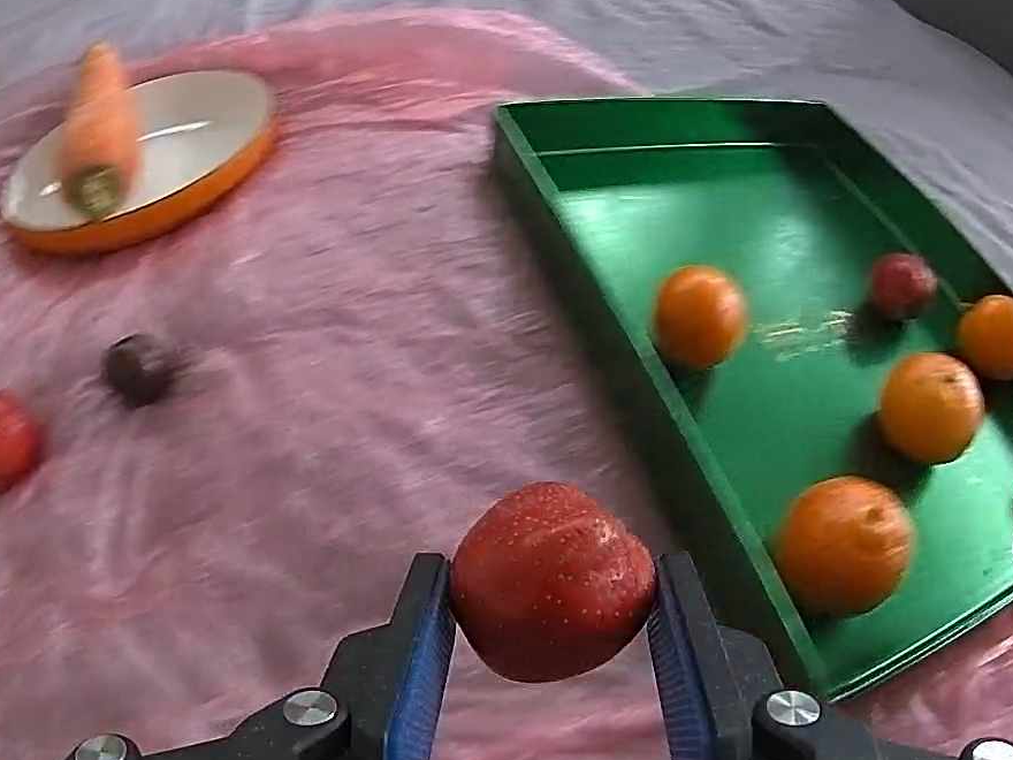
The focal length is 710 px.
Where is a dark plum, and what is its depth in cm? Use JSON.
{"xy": [136, 370], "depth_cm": 22.8}
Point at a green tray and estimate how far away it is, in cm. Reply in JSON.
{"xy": [611, 191], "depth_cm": 34.2}
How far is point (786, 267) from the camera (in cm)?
32.2
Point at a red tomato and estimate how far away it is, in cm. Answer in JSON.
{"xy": [1, 439], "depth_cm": 20.2}
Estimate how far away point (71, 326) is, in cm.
25.7
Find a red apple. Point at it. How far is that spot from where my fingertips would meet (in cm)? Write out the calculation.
Where the fingertips would meet: at (543, 576), depth ≈ 13.1 cm
Red apple: at (550, 579), depth ≈ 10.2 cm
Forward = object depth − fingertip depth = 10.2 − 13.1 = -2.9 cm
Right of the fingertips ≈ 0.1 cm
Down from the fingertips ≈ -0.7 cm
Total distance = √(forward² + right² + down²) = √((-2.9)² + 0.1² + (-0.7)²) = 3.0 cm
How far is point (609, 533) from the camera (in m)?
0.108
